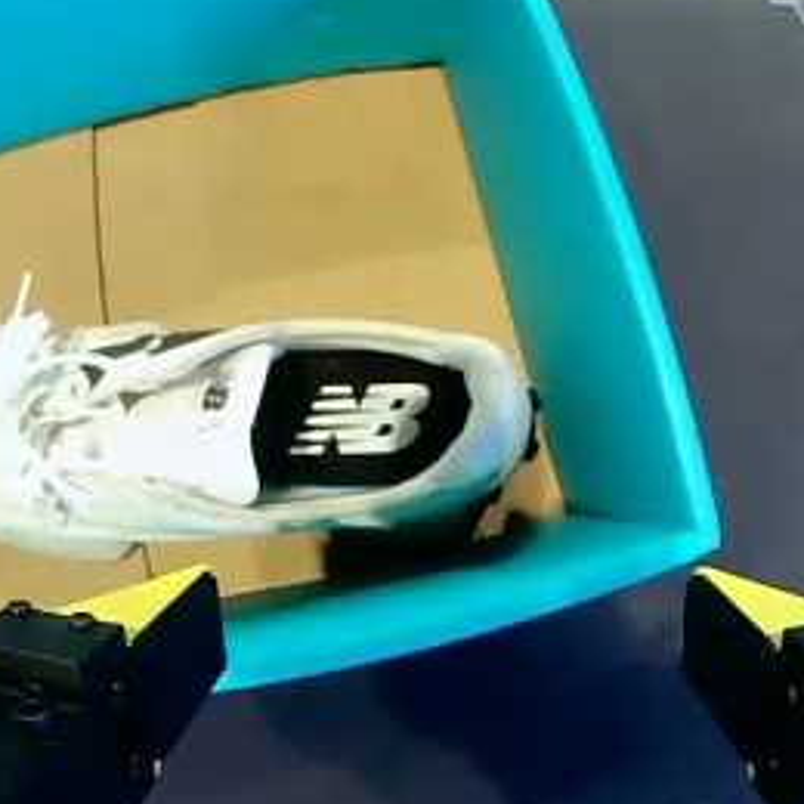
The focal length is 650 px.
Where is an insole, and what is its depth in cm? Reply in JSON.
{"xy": [347, 419], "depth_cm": 21.4}
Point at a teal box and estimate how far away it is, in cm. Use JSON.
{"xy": [171, 1], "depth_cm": 26.3}
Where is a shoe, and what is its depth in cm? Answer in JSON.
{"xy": [100, 440], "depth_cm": 20.4}
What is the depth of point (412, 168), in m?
0.346
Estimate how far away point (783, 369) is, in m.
0.357
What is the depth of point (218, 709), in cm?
27.3
